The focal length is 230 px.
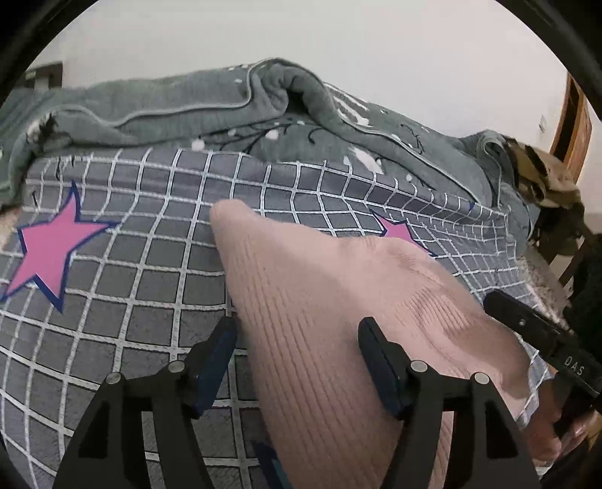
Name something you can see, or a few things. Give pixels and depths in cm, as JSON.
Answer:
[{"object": "grey checked bedspread", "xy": [150, 282], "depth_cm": 16.8}, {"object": "rumpled grey-green blanket", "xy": [188, 105], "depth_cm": 25.7}, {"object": "pink ribbed garment", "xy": [319, 301], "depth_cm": 13.6}]

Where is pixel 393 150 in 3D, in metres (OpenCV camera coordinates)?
(0.176, -0.204, 0.366)

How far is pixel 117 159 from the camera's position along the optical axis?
0.20 m

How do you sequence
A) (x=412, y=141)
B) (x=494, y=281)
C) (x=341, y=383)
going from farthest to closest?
(x=412, y=141) → (x=494, y=281) → (x=341, y=383)

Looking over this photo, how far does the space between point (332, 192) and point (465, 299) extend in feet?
0.80

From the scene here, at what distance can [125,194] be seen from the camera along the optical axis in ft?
0.73

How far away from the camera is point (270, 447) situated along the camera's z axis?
10.4 centimetres

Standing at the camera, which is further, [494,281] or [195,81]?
[494,281]

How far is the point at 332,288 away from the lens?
0.15 meters

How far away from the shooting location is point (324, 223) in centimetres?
29.8

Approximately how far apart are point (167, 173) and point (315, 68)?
0.58 meters

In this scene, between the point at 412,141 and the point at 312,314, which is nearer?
the point at 312,314

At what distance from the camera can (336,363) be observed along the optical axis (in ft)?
0.34

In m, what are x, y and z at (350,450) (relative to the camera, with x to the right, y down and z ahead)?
(0.022, 0.079, 0.072)

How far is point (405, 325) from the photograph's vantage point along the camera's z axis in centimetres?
14.1

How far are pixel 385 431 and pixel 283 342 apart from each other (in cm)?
6.7

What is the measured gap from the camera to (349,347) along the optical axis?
11.1cm

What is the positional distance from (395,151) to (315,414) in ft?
1.40
